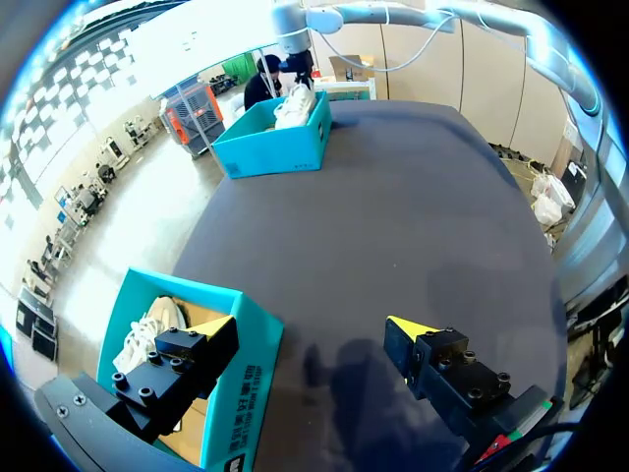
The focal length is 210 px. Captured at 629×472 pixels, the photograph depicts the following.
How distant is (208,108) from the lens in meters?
2.387

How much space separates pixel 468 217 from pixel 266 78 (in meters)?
1.809

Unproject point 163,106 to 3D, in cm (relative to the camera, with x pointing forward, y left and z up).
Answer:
(203.2, 225.1, 202.9)

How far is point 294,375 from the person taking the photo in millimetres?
273

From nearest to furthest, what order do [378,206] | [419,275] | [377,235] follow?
1. [419,275]
2. [377,235]
3. [378,206]

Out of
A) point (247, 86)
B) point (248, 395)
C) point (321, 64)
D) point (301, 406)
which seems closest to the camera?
point (248, 395)

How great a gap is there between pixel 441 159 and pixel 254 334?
63.6cm

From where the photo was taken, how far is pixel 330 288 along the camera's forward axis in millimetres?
350

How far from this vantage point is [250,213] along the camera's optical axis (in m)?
0.503

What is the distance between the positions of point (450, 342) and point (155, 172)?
4694 mm

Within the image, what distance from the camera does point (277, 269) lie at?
0.392 metres

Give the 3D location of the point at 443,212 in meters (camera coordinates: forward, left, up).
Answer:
(0.391, -0.290, 0.062)

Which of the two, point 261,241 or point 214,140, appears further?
point 214,140

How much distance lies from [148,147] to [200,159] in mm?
4756

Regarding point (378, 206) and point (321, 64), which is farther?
point (321, 64)

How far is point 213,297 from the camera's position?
25.1 cm

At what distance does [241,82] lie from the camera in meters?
5.193

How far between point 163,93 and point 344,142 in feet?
10.319

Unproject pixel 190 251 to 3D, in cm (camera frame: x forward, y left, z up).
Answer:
(47.4, 31.8, -2.7)

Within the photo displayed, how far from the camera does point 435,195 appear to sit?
0.424 metres

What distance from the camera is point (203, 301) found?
0.998ft

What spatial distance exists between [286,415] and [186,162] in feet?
12.387

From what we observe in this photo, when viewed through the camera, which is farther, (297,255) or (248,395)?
(297,255)
